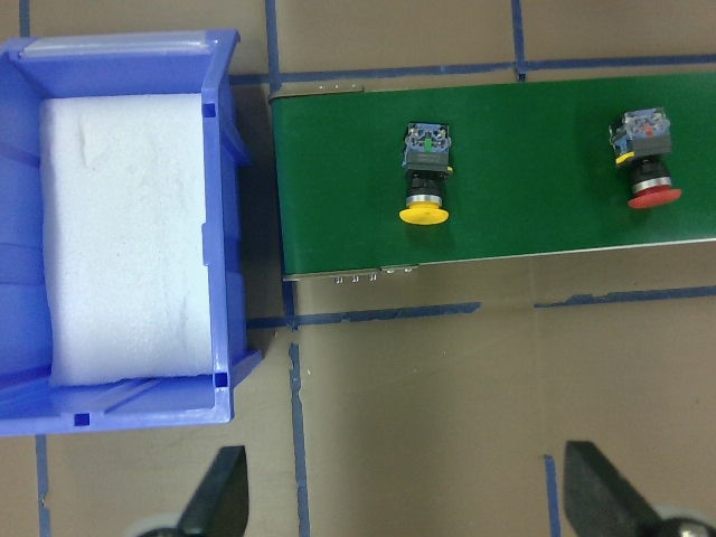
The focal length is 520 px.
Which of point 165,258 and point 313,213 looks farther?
point 165,258

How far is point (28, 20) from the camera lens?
0.497 metres

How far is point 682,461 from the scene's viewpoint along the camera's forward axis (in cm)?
50.6

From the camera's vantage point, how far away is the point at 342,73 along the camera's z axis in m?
0.508

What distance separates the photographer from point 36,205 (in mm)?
453

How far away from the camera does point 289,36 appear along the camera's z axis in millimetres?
508

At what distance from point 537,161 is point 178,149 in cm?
31.7

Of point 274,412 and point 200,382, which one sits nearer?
point 200,382

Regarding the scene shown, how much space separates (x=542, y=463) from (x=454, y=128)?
0.328 m

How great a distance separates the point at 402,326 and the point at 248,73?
11.32 inches

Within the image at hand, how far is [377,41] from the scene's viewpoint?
511 mm

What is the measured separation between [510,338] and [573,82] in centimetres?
24.0

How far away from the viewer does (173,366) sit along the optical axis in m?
0.457

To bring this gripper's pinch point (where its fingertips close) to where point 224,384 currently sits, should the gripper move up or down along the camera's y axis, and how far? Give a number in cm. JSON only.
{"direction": "down", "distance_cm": 2.2}

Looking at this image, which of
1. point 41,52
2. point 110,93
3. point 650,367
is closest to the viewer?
point 41,52

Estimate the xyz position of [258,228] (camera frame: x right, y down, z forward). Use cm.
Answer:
(-10.0, -3.7, 49.7)

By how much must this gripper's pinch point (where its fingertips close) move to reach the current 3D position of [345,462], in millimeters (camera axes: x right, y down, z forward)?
(-29, 127, 331)

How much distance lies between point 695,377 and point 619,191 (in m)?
0.215

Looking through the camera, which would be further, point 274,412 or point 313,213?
point 274,412

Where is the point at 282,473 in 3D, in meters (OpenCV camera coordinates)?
(-0.076, 0.195, 0.489)

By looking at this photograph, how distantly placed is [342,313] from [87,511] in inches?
11.81

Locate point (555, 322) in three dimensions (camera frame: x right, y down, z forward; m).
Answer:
(0.188, 0.054, 0.506)

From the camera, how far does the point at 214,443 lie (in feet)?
1.599

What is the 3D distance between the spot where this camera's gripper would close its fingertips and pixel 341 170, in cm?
30.8

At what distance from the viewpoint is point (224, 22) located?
1.659 ft

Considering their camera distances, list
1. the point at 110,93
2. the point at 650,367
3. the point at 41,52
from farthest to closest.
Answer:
the point at 650,367, the point at 110,93, the point at 41,52

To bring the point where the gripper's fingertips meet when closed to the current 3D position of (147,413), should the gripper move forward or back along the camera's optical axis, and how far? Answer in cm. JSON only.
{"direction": "forward", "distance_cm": 19.4}
